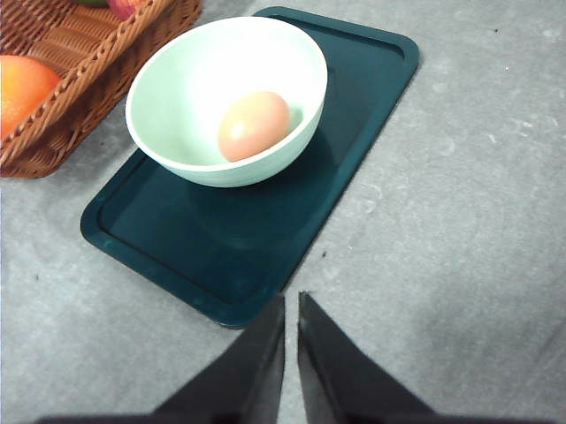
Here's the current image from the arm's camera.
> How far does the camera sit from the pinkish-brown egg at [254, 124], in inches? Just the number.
10.4
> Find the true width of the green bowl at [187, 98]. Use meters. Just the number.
0.130
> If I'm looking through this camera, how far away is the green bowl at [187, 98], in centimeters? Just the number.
30.0
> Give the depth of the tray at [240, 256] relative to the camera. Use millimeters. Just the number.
264
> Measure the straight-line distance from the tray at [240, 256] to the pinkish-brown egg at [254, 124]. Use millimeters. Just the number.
88
